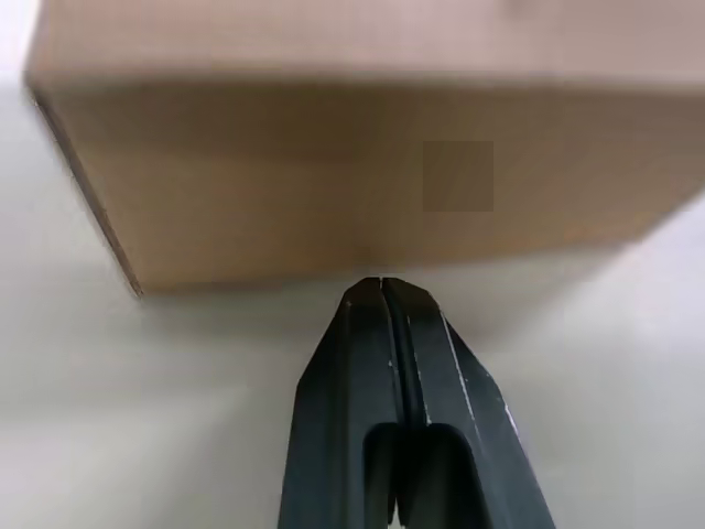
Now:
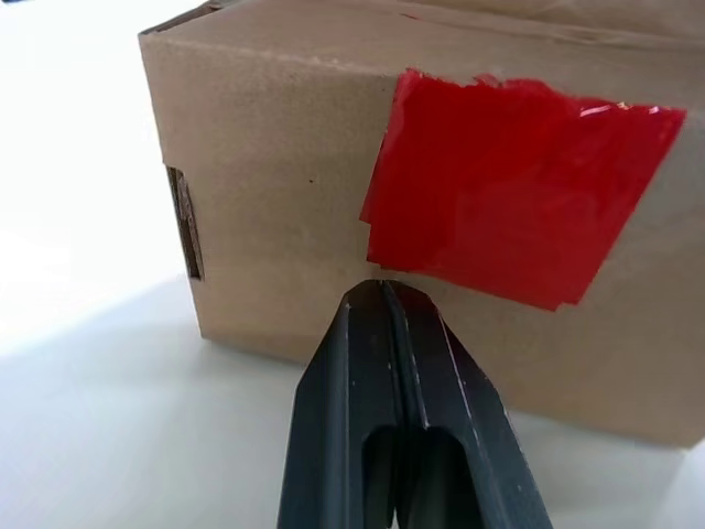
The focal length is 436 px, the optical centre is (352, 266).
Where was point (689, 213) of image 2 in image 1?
out of view
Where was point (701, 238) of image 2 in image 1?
out of view
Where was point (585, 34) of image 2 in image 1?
out of view
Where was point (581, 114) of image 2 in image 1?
out of view
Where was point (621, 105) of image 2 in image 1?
out of view
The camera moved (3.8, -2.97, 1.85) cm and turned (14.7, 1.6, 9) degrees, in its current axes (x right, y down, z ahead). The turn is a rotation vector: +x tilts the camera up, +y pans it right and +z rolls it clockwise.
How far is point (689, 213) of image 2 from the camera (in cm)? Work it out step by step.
Match in image 1: out of view, so can't triangulate
Estimated depth ~ 7.0 cm
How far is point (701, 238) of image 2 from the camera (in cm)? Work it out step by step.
Match in image 1: out of view, so can't triangulate
Estimated depth ~ 7.3 cm
